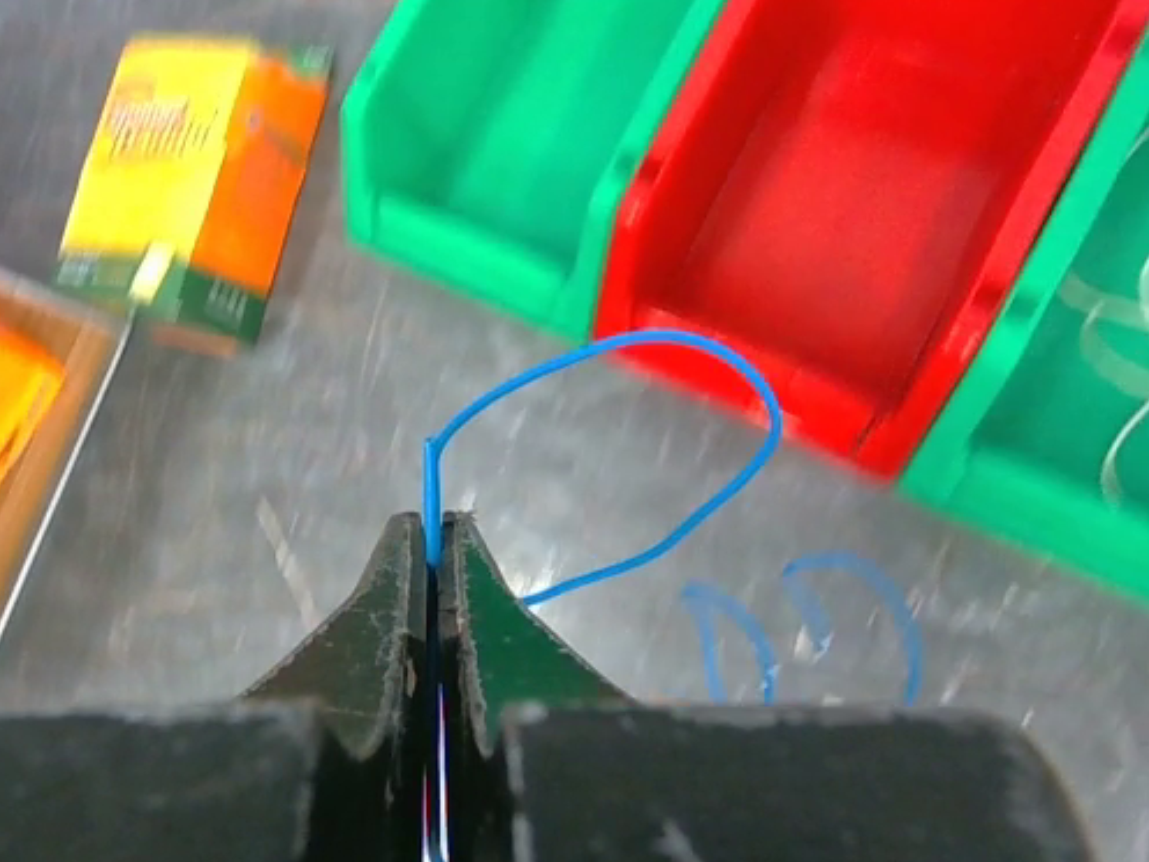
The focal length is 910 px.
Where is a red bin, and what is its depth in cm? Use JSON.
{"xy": [909, 63], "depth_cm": 36.0}
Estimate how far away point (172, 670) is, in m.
0.42
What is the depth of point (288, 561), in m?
0.41
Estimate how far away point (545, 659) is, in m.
0.09
